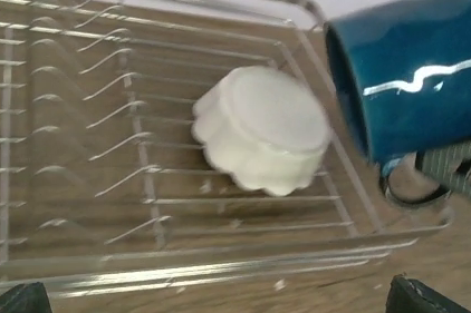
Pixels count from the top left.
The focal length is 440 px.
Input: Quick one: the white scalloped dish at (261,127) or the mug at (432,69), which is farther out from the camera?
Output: The white scalloped dish.
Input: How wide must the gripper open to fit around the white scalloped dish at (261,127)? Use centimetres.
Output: Approximately 12.4cm.
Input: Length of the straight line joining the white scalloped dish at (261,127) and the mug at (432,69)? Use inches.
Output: Approximately 7.4in.
